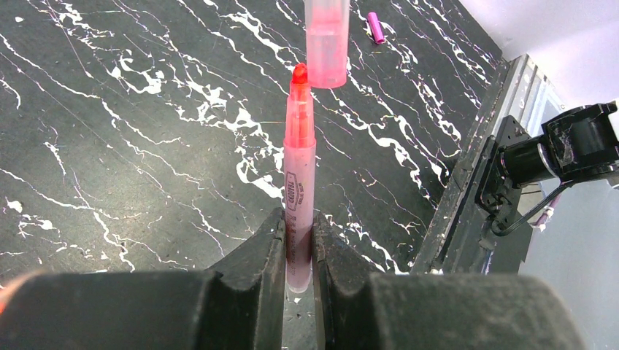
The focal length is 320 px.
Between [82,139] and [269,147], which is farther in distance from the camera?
[269,147]

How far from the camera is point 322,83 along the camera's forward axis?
0.300 feet

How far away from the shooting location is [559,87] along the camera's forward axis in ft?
2.046

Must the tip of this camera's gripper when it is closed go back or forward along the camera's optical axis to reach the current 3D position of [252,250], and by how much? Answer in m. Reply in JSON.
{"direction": "back", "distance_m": 0.055}

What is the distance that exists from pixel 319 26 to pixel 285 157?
1.64 inches

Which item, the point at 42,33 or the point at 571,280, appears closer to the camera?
the point at 42,33

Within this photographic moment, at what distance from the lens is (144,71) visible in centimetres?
27.3

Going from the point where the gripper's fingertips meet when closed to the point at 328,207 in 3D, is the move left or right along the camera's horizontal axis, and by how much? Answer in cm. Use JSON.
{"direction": "right", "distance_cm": 2.8}

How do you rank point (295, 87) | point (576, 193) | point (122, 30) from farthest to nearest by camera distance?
1. point (576, 193)
2. point (122, 30)
3. point (295, 87)

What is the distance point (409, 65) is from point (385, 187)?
7.88 inches

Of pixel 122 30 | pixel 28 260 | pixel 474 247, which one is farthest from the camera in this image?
pixel 474 247

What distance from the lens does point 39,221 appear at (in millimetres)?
212

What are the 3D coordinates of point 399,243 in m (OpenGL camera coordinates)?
(0.106, -0.073, -0.349)

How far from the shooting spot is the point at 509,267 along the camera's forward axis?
16.51 inches

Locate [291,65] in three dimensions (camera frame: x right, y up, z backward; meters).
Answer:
(-0.013, 0.125, -0.350)

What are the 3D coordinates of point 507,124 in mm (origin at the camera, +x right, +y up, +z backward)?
(325, 86, -498)

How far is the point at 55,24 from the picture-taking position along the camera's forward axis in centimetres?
25.1

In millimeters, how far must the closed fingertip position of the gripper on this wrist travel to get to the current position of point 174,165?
158

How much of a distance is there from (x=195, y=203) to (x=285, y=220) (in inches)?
6.46

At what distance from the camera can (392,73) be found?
16.69 inches

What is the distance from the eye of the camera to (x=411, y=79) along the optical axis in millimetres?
439

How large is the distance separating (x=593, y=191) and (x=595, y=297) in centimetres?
21.2

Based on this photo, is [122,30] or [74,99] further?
[122,30]

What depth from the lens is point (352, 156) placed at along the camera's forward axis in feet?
1.157

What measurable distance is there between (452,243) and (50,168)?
1.344 feet

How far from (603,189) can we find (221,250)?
0.753 meters

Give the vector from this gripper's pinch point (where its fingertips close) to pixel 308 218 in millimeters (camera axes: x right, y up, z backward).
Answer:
(4, 3, 31)
